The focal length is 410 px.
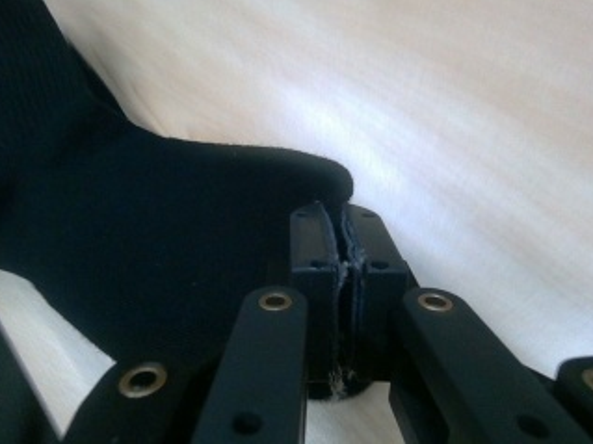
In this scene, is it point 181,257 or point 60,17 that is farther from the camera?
point 60,17

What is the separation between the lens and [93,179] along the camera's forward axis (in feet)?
0.631

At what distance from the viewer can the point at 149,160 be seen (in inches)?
7.58

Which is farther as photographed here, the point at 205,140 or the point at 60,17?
the point at 60,17

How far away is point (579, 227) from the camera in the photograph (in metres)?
0.162

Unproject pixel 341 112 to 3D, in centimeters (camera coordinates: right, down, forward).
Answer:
(2.2, -5.5, 20.1)

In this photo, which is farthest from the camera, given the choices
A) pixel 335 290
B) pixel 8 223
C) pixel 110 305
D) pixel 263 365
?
pixel 8 223

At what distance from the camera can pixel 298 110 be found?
20.5cm

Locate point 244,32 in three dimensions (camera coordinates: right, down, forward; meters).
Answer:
(-0.031, -0.111, 0.235)

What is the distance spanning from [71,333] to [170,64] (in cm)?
15.4

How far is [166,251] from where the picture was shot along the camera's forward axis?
17.4 cm

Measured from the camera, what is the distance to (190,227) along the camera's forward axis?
176 millimetres

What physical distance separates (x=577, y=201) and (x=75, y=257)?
215 millimetres

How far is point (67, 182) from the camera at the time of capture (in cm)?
19.2

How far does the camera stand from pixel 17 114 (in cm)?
18.6

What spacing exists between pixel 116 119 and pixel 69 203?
0.048 m

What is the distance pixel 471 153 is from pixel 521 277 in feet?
0.193

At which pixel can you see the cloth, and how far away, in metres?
(129, 229), 0.180 metres
